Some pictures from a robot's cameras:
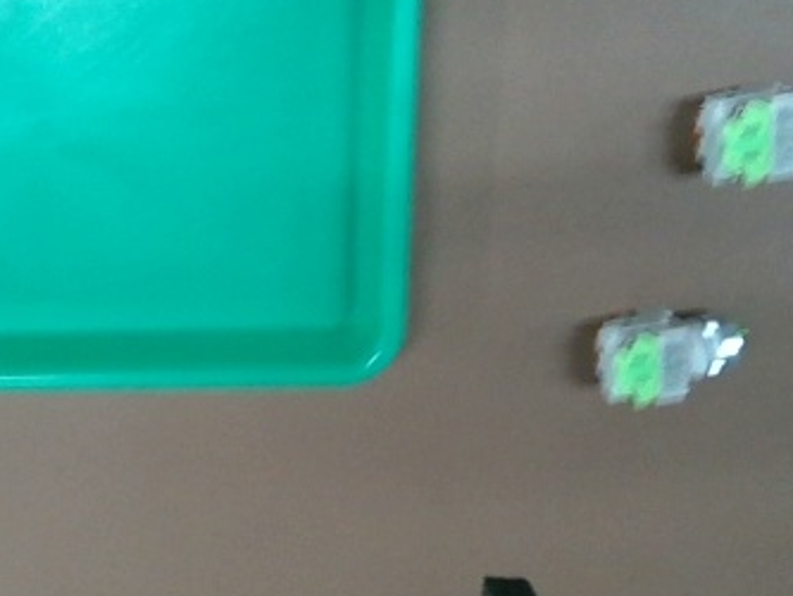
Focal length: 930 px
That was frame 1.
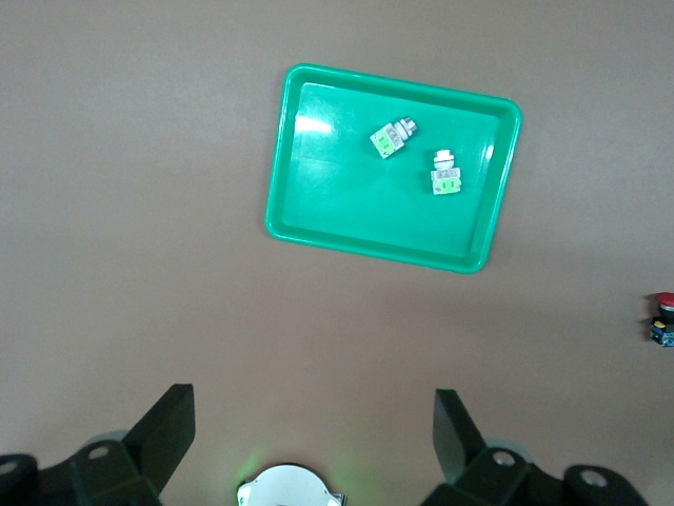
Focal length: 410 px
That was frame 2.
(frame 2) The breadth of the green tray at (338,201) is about 335 millimetres.
